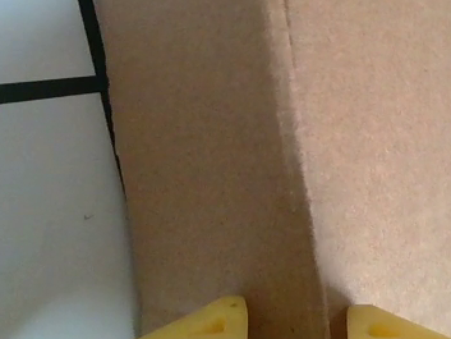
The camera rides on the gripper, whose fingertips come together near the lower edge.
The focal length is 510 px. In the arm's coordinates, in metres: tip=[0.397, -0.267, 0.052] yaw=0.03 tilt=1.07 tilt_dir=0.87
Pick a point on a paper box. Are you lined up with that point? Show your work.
Paper box: at (417, 131)
Spot straight below the gripper: (163, 319)
Error right in the picture ~ 0.032 m
Error up in the picture ~ 0.043 m
Picture right, in the arm's axes = (cos(yaw), sin(yaw)) = (cos(0.03), sin(0.03)) = (1.000, 0.030)
Picture up, in the arm's axes = (-sin(yaw), cos(yaw)) = (-0.030, 1.000)
Move = error right * picture right + error up * picture up = 0.032 * (1.000, 0.030) + 0.043 * (-0.030, 1.000) = (0.031, 0.044) m
New position = tip + move = (0.397, -0.267) + (0.031, 0.044) = (0.428, -0.223) m
Length of the move = sqrt(0.031**2 + 0.044**2) = 0.054 m
Lined up (within 0.02 m)? 0.054 >= 0.02, so no
